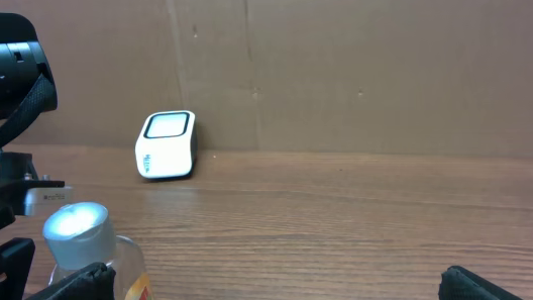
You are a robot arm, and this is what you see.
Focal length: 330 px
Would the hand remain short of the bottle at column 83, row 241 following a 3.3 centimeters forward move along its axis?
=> Yes
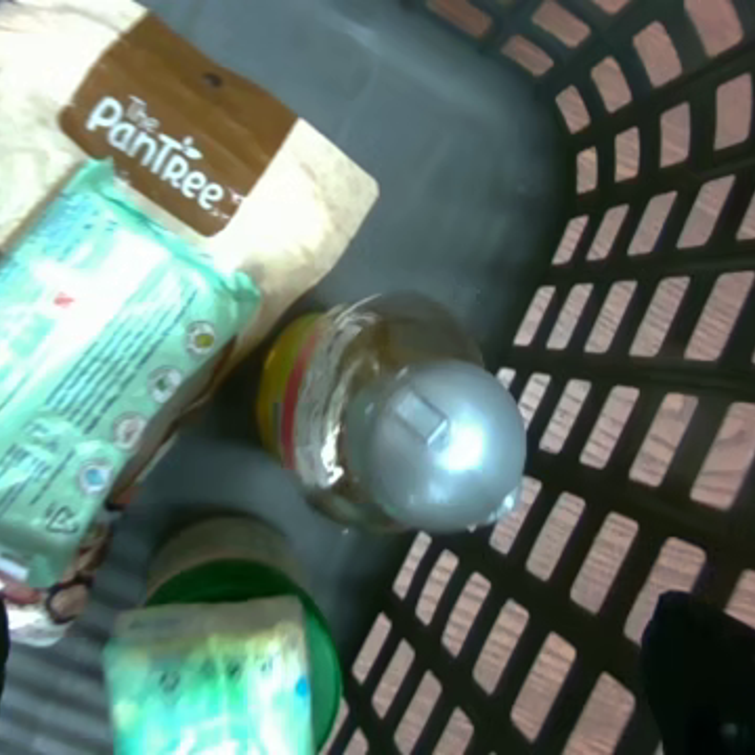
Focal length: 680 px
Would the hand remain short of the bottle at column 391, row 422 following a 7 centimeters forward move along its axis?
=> No
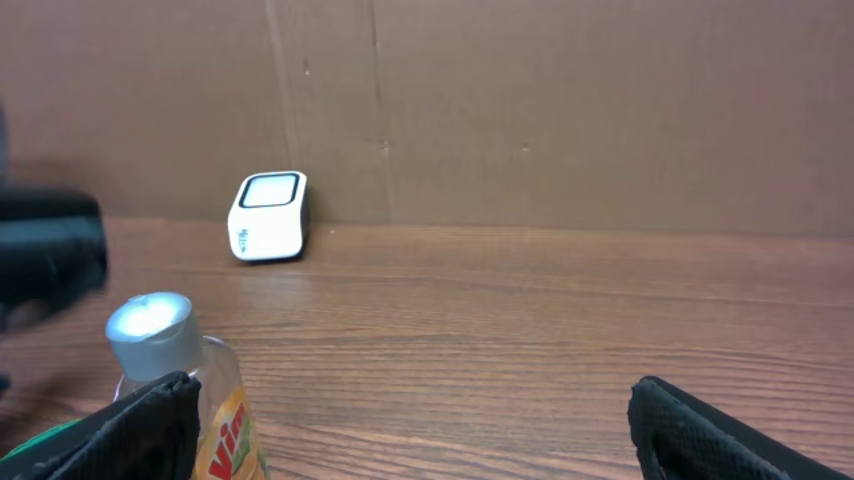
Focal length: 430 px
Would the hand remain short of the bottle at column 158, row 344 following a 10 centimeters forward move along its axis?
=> No
